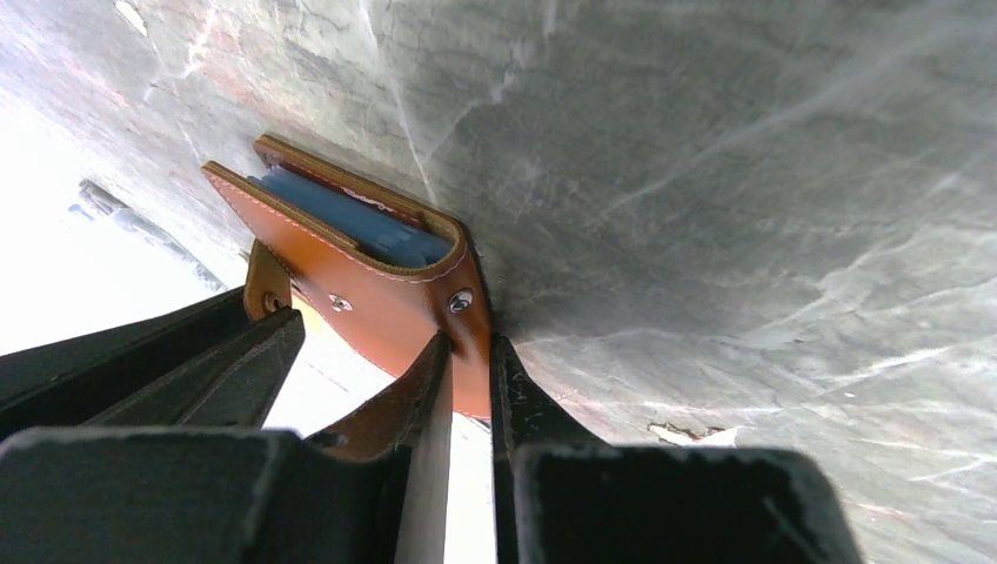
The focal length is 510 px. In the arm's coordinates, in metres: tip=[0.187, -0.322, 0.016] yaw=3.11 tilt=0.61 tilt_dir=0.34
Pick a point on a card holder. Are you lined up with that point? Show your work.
Card holder: at (386, 304)
Where the gripper would land if lowered vertically: (491, 323)
Gap right in the image ≈ -0.022 m
Gap up in the image ≈ 0.019 m
Image right, in the arm's axes = (cos(yaw), sin(yaw)) = (cos(3.11), sin(3.11)) = (-1.000, 0.032)
Image up, in the arm's axes = (-sin(yaw), cos(yaw)) = (-0.032, -1.000)
Move = gap right · image right + gap up · image up = -0.022 · (-1.000, 0.032) + 0.019 · (-0.032, -1.000) = (0.021, -0.020) m
Goal = tip + move = (0.187, -0.322) + (0.021, -0.020) = (0.208, -0.342) m
Distance to move = √(0.021² + (-0.020)²) = 0.029 m
Lined up (within 0.02 m)? 0.029 ≥ 0.02, so no
